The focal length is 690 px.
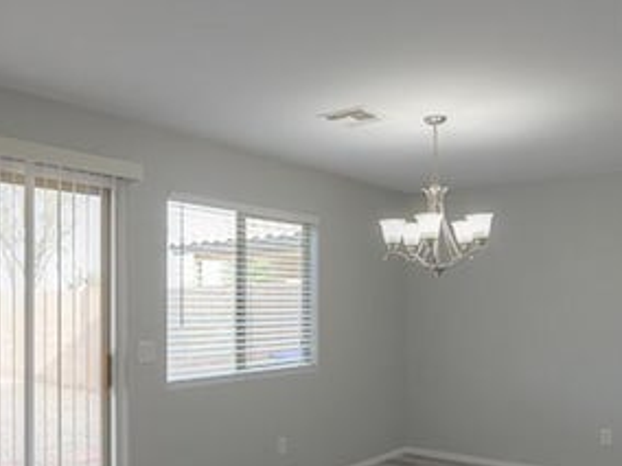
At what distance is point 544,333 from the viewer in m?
5.52

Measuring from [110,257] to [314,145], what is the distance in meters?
1.49

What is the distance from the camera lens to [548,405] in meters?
5.43

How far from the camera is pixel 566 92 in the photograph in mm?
3398

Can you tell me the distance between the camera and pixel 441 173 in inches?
213

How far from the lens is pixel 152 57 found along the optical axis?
3.04 metres

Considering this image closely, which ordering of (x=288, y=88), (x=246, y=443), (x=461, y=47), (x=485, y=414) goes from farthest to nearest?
(x=485, y=414)
(x=246, y=443)
(x=288, y=88)
(x=461, y=47)

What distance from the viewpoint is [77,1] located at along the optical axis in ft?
8.27

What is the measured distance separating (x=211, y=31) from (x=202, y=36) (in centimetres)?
6

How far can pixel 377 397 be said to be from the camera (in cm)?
590

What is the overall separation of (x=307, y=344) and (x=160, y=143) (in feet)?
6.43

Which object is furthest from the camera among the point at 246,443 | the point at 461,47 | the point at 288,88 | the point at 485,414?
the point at 485,414

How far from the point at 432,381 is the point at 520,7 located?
424 cm

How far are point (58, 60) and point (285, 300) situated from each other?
99.8 inches

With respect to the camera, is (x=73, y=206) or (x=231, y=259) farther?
(x=231, y=259)

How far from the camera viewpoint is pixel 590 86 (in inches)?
130

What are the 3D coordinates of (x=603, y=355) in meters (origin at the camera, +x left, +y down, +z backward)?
(-2.28, 0.96, -5.22)

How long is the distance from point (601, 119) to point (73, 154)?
9.28ft

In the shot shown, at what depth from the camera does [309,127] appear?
162 inches

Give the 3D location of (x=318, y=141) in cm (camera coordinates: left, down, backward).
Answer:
(-5, -56, -442)

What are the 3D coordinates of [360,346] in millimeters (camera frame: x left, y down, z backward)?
(-420, 972, -5730)

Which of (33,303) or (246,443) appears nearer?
(33,303)
